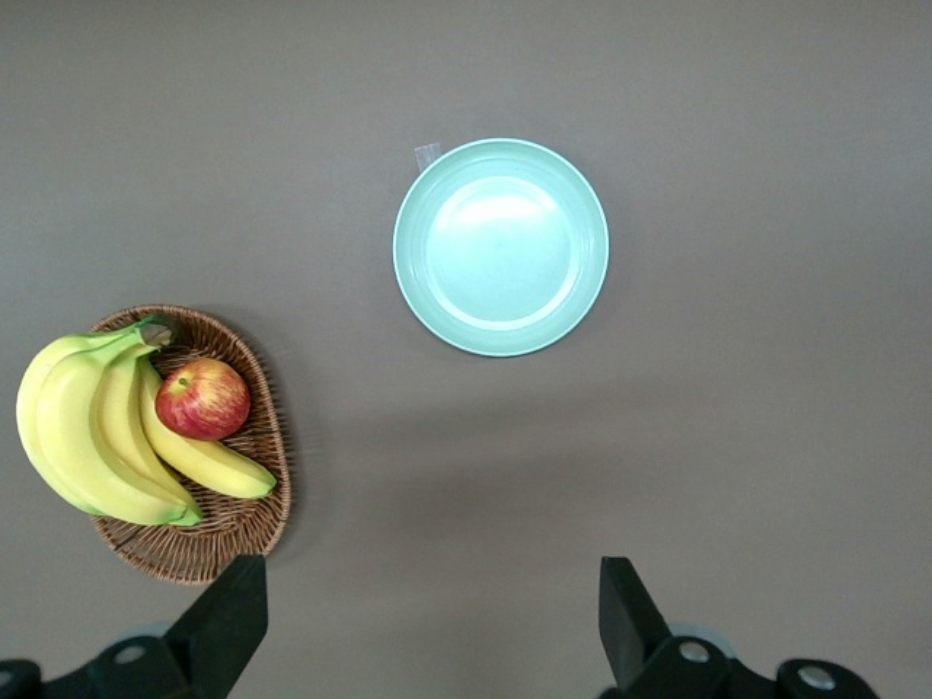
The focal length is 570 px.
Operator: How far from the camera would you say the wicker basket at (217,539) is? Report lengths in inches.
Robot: 22.3
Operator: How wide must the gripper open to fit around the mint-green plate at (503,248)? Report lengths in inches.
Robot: 7.8
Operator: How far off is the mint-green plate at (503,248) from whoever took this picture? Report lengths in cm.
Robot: 53.2
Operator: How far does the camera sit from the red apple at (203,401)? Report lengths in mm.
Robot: 487
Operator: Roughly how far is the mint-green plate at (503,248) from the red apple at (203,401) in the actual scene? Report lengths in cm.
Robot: 30.1
